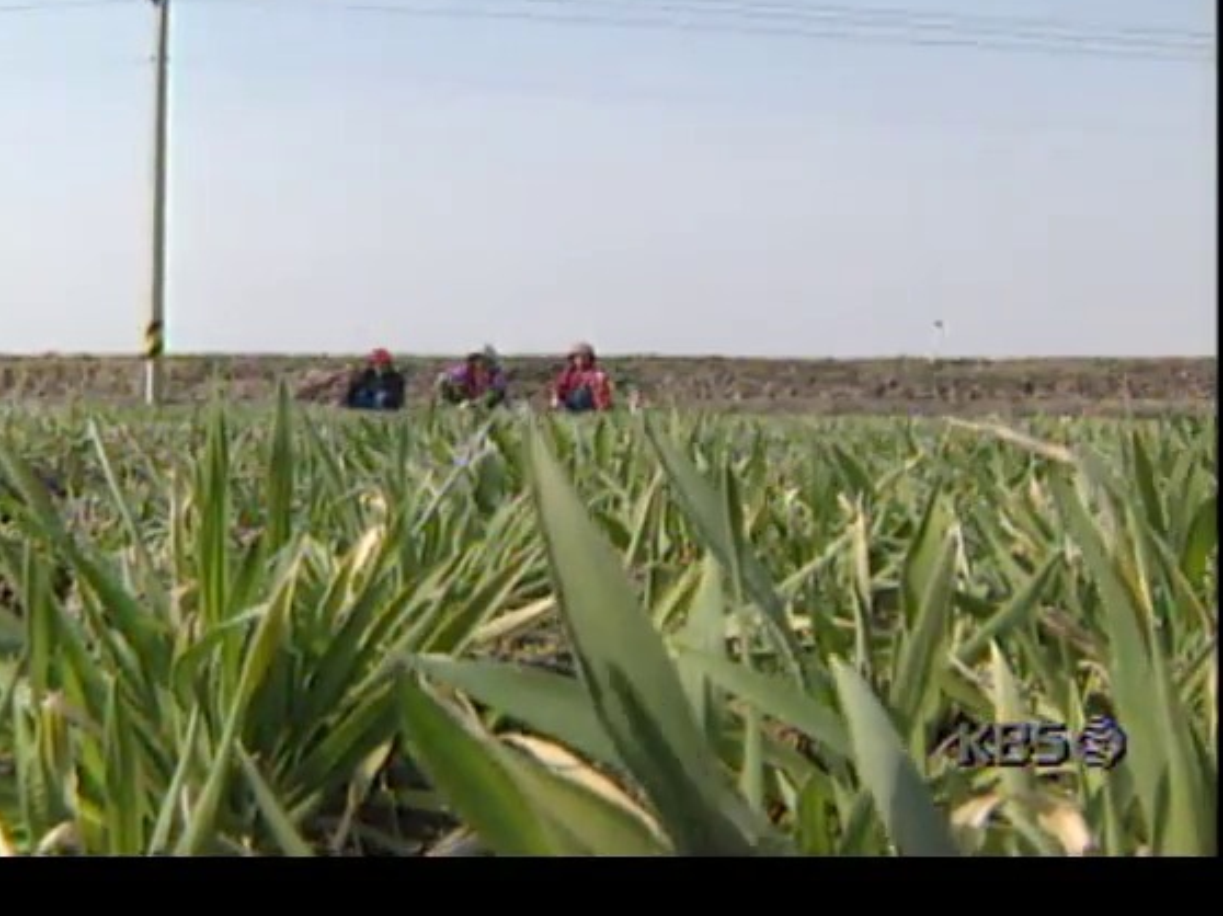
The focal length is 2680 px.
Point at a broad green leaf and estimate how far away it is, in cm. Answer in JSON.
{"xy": [636, 678], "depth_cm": 69.6}
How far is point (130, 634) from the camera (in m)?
0.939
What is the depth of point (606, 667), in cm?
69.2
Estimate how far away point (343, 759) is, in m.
0.913
